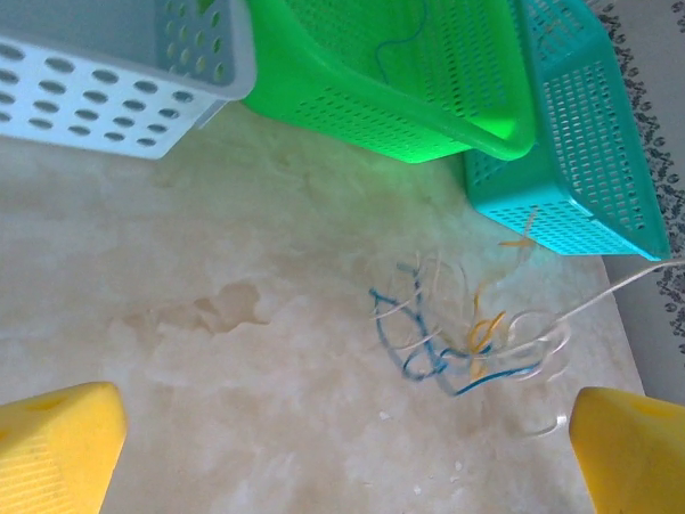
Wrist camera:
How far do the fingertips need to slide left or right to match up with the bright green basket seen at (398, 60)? The left/right gap between the gripper fingers and the bright green basket seen at (398, 60) measures 4.8 centimetres to the right.
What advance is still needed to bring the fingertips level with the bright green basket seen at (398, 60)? Looking down the gripper's axis, the fingertips are behind the bright green basket seen at (398, 60) by 39.0 centimetres.
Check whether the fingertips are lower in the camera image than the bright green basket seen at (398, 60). Yes.
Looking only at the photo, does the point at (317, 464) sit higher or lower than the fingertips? In the photo, the point at (317, 464) appears lower than the fingertips.
